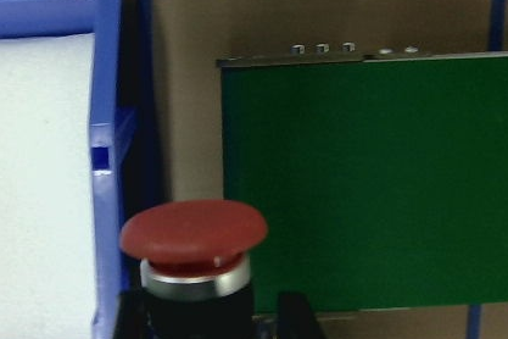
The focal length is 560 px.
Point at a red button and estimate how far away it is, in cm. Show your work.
Pixel: (188, 238)
Edges: (121, 237), (263, 237)
Apparent size = 263 - 121 = 142 px
Physical size ≈ 3.9 cm
Depth = focal length × physical size / apparent size = 560 × 3.9 / 142 = 15.4 cm
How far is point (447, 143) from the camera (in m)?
0.331
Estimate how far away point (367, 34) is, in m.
0.387
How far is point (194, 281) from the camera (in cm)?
14.2
